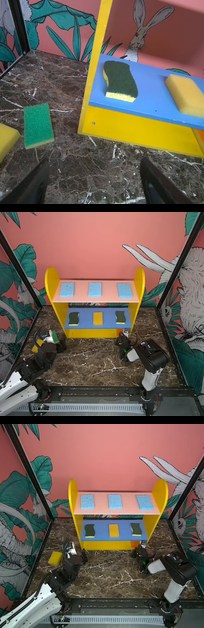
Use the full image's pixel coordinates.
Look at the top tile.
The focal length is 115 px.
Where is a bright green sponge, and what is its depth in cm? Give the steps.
Position in the image: (38, 125)
Edges: (33, 105), (40, 145)
Apparent size = sqrt((40 - 33)^2 + (145 - 105)^2) = 41 px
Physical size: about 11.4 cm
Depth = focal length * physical size / apparent size = 115 * 11.4 / 41 = 32.0 cm
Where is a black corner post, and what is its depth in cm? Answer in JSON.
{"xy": [18, 26], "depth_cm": 51.6}
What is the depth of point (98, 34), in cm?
14.5
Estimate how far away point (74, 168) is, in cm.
28.3
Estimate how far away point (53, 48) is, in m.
0.591
